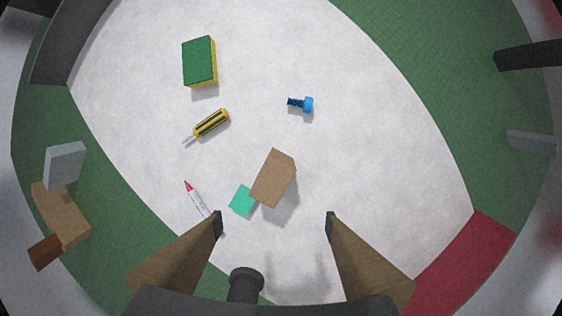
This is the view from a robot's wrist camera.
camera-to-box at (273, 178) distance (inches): 10.9
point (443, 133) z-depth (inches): 44.4
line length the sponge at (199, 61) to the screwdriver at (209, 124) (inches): 4.6
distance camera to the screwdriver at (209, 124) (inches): 13.2
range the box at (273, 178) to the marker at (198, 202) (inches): 7.7
